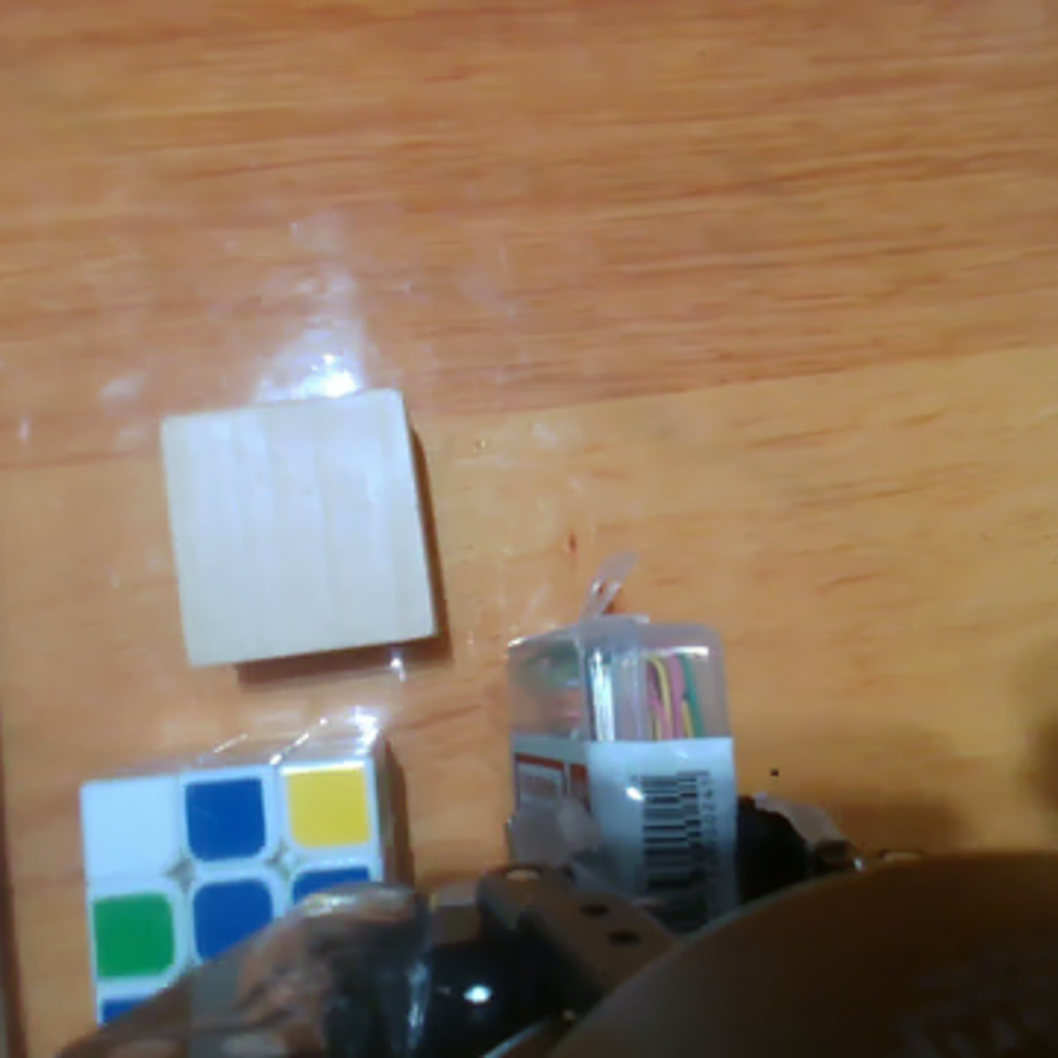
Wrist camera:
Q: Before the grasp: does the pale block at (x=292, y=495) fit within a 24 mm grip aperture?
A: Nope
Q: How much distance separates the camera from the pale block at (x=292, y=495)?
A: 25.9 cm
